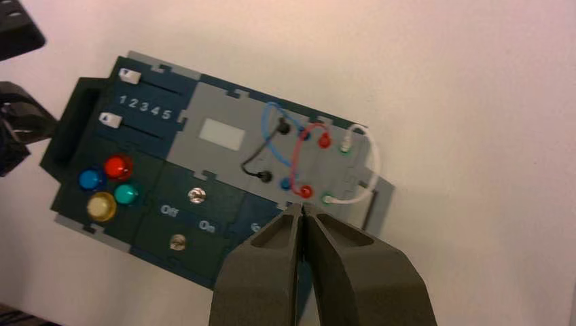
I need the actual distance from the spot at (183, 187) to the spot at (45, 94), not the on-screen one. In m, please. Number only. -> 0.294
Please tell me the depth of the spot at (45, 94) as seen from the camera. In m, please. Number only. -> 0.413
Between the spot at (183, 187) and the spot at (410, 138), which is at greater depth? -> spot at (410, 138)
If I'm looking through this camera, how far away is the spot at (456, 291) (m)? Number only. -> 0.321
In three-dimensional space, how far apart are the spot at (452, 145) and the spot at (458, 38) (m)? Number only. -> 0.139
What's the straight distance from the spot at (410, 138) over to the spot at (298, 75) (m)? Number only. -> 0.161
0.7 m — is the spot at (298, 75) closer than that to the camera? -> Yes.
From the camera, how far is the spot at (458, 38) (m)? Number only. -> 0.361
